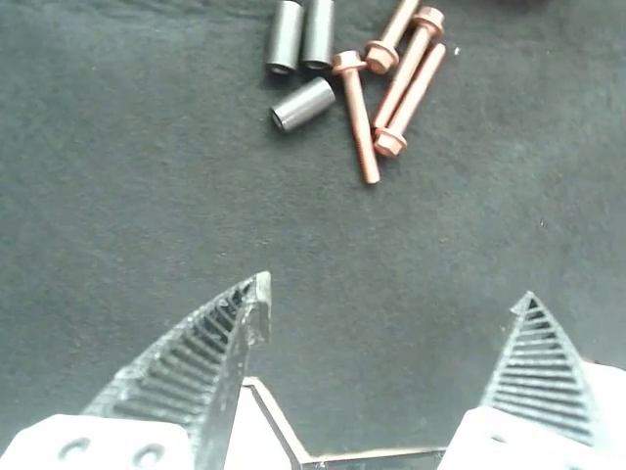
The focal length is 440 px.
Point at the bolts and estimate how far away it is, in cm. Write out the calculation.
Pixel: (359, 117)
Opposite edges: (347, 51), (363, 178)
Size in the image = sqrt((363 - 347)^2 + (178 - 51)^2) = 128 px
Real size ≈ 7.3 cm
Distance = focal length * real size / size in the image = 440 * 7.3 / 128 = 25.1 cm
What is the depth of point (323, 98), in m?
0.25
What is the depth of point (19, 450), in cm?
7.1
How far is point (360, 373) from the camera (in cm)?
27.6
